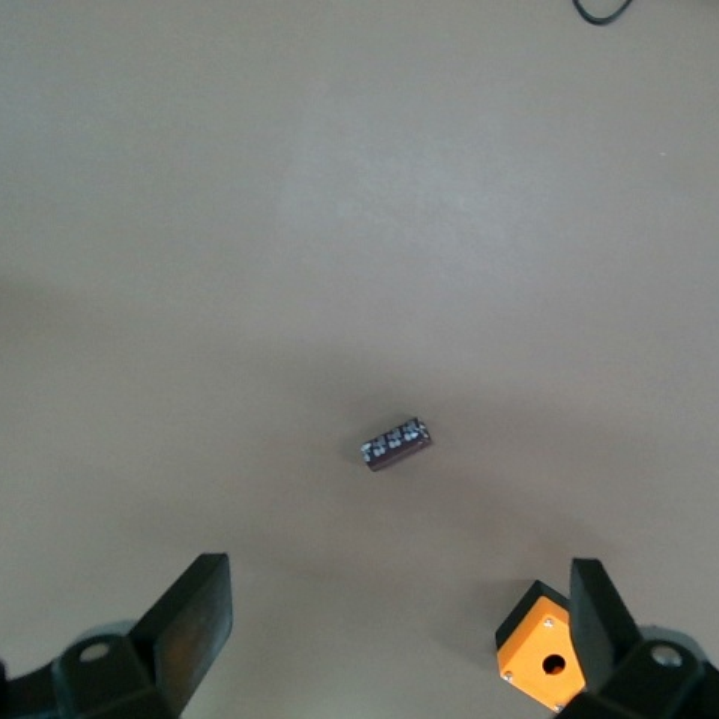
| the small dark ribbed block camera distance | 544mm. |
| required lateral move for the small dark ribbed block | Left. |
